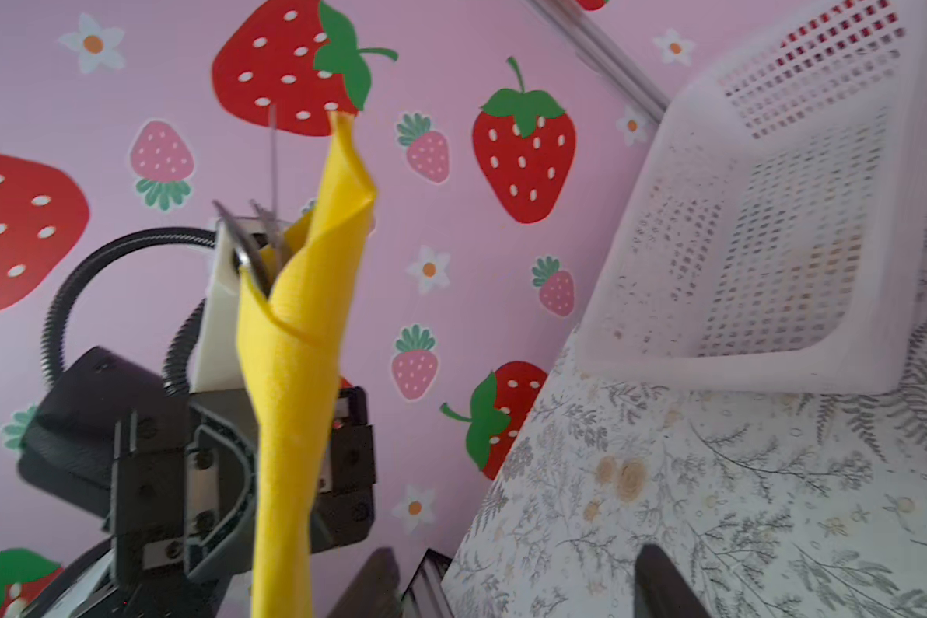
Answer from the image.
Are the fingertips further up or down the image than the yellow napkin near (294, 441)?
Down
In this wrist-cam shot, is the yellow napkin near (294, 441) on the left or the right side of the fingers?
Left
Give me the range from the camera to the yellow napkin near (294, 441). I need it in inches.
5.9 inches
